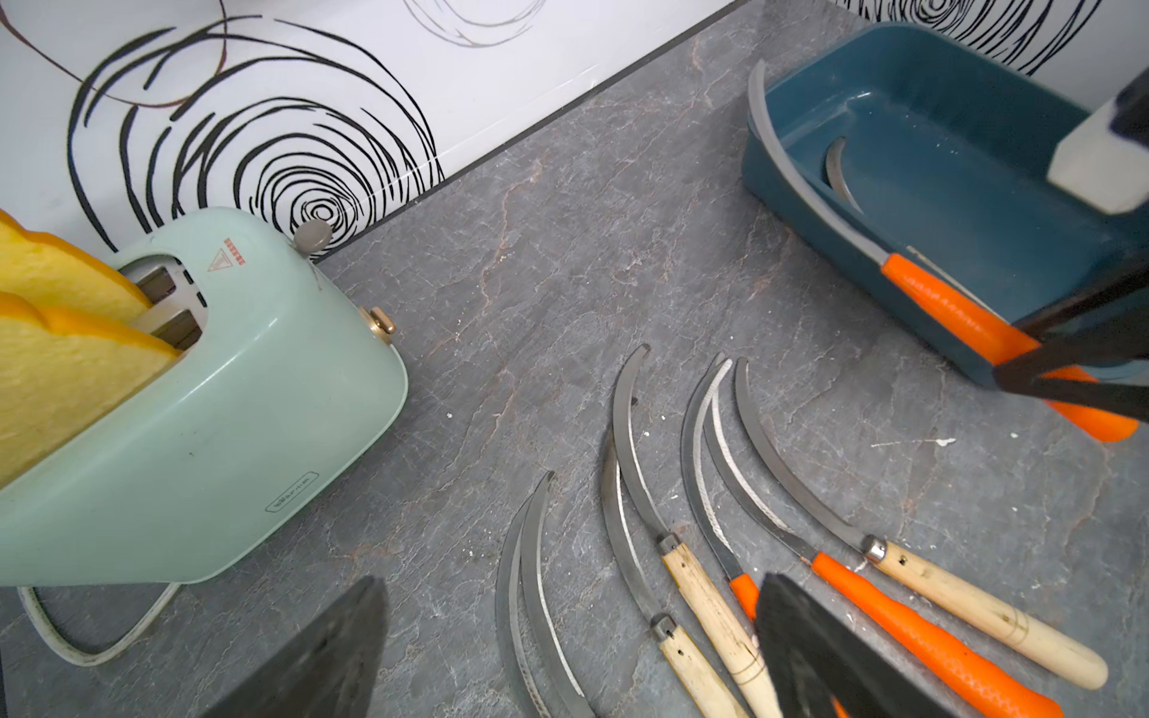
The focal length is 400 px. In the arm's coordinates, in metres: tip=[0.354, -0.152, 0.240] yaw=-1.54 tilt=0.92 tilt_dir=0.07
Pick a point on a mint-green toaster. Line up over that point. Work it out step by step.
Mint-green toaster: pixel (173, 484)
Spot straight below the gripper: (589, 575)
Error right in the picture ≈ -0.234 m
Error up in the picture ≈ 0.045 m
Picture right, in the arm's axes = (cos(yaw), sin(yaw)) = (cos(-1.54), sin(-1.54)) = (0.031, -1.000)
Picture up, in the arm's axes = (-sin(yaw), cos(yaw)) = (1.000, 0.031)
Move = error right × picture right + error up × picture up = -0.234 × (0.031, -1.000) + 0.045 × (1.000, 0.031) = (0.038, 0.235) m
Goal = tip + move = (0.354, -0.152) + (0.038, 0.235) = (0.392, 0.083) m
Distance to move = √(0.038² + 0.235²) = 0.238 m
Lined up to begin with (within 0.02 m)? 0.238 ≥ 0.02, so no
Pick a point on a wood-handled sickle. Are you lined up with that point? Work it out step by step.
Wood-handled sickle: pixel (1035, 639)
Spot straight below the gripper: (589, 575)
Error right in the picture ≈ 0.287 m
Error up in the picture ≈ -0.036 m
Picture right, in the arm's axes = (cos(yaw), sin(yaw)) = (cos(-1.54), sin(-1.54)) = (0.031, -1.000)
Picture up, in the arm's axes = (-sin(yaw), cos(yaw)) = (1.000, 0.031)
Move = error right × picture right + error up × picture up = 0.287 × (0.031, -1.000) + (-0.036) × (1.000, 0.031) = (-0.027, -0.288) m
Goal = tip + move = (0.354, -0.152) + (-0.027, -0.288) = (0.327, -0.440) m
Distance to move = √((-0.027)² + (-0.288)²) = 0.289 m
Lined up (within 0.02 m)? 0.289 ≥ 0.02, so no
